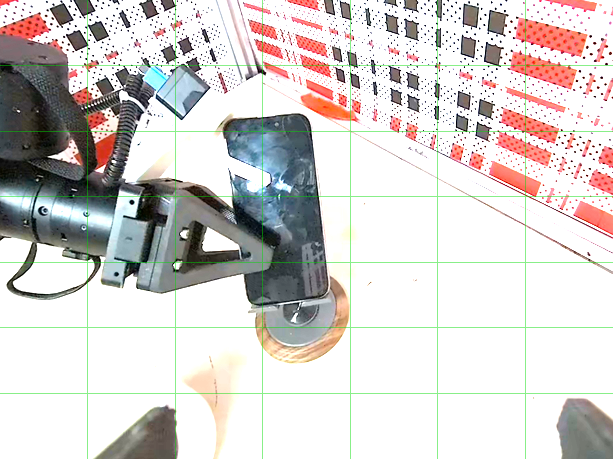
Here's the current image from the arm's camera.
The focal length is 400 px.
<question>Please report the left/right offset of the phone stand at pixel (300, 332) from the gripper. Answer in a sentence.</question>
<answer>Seen from the wrist camera, the phone stand at pixel (300, 332) is offset from the fingertips by 6.3 centimeters left.</answer>
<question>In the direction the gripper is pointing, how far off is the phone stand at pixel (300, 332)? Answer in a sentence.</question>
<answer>Only counting the approach direction, the phone stand at pixel (300, 332) is forward of the fingertip plane by 22.9 centimeters.</answer>
